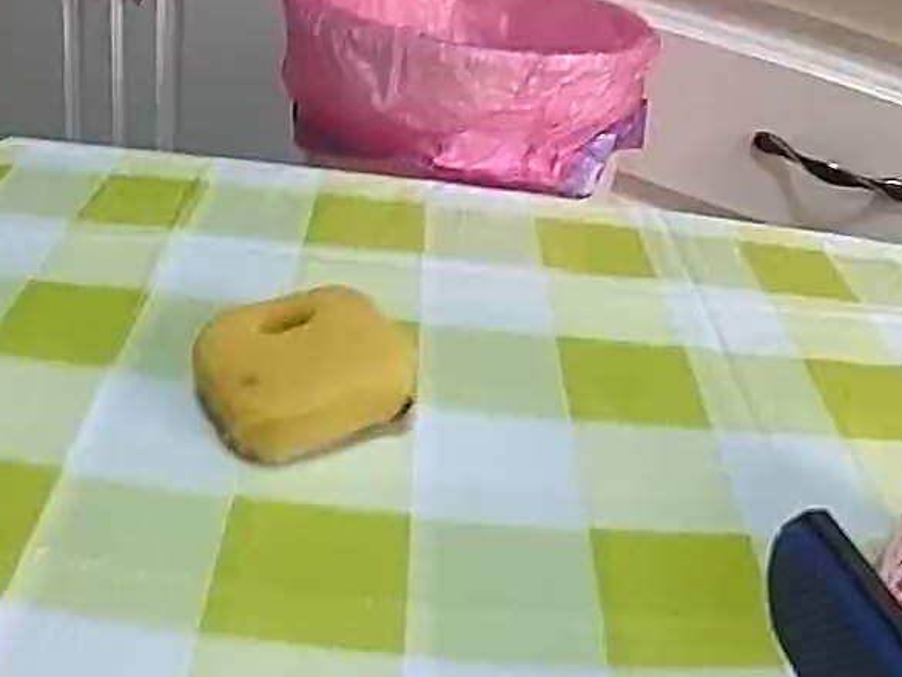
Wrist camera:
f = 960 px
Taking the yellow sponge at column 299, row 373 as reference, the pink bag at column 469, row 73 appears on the right side in the photo.
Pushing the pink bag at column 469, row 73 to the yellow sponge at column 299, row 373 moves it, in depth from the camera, closer
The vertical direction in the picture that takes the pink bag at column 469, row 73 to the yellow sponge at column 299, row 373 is down.
